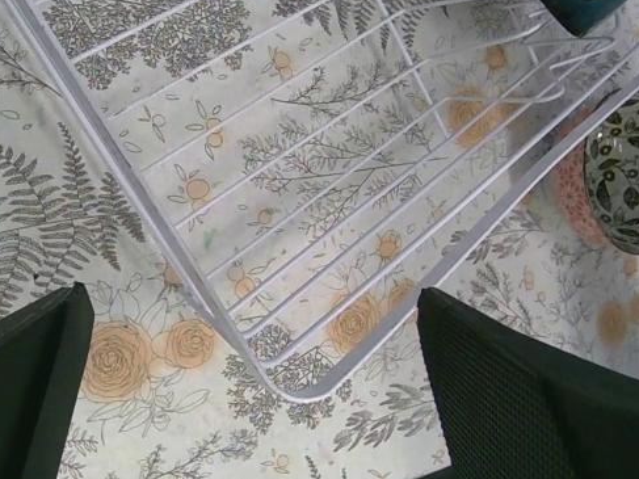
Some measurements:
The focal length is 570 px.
At what distance from the camera does the spot at (253, 105) appear? No need to be exact.
=> Approx. 13 inches
What's the distance between the spot at (482, 143) and the spot at (585, 280)? No need to be exact.
=> Approx. 6 inches
I'd like the distance from the camera to the spot at (223, 147). No need to be exact.
=> Approx. 12 inches
Which is at a greater distance from the camera, the spot at (311, 246) or the spot at (385, 276)?
=> The spot at (385, 276)
What distance is the spot at (542, 63) from the camera at? No need to be exact.
=> Approx. 18 inches
